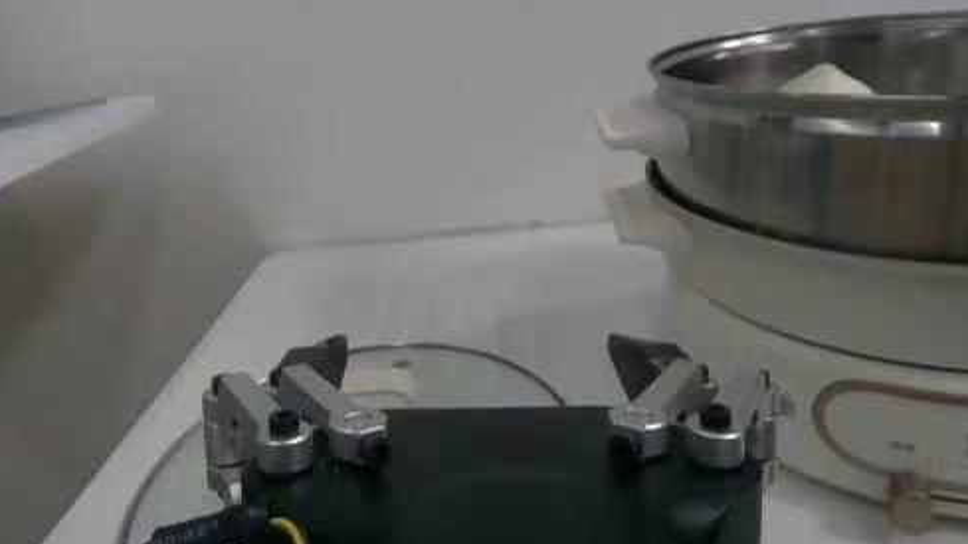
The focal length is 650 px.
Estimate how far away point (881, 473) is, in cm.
31.8
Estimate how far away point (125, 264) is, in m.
0.796
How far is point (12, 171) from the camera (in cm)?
43.2
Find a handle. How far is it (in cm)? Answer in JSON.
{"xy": [640, 127], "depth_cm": 36.9}
